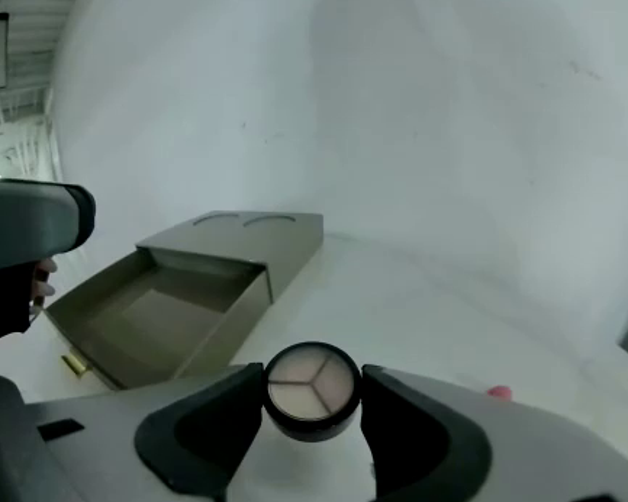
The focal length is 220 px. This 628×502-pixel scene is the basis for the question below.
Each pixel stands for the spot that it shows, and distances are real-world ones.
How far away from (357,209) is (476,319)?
0.770 feet

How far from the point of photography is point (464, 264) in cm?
30.6

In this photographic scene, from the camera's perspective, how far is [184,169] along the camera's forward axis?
18.72 inches

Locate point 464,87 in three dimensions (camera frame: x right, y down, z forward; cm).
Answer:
(20.4, -22.3, 21.9)

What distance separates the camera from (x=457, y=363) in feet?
0.530

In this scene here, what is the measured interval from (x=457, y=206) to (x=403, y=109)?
0.529ft

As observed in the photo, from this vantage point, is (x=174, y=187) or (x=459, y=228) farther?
(x=174, y=187)

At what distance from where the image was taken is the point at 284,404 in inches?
3.19

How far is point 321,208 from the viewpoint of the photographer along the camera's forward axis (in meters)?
0.378

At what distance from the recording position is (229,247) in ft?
0.791

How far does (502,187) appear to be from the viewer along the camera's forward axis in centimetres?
24.5

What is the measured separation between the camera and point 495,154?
0.235 meters

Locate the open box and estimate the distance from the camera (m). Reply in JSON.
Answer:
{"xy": [229, 238], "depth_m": 0.267}

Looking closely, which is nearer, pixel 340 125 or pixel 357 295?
pixel 357 295

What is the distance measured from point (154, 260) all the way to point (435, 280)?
1.289 feet

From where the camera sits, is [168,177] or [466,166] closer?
[466,166]

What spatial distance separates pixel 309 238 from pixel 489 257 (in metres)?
0.281

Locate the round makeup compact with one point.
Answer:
(311, 389)

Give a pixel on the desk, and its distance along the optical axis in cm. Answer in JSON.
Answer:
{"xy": [460, 301], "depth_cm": 23.4}

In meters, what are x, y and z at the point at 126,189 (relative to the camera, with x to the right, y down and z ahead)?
(-0.674, -0.223, 0.630)
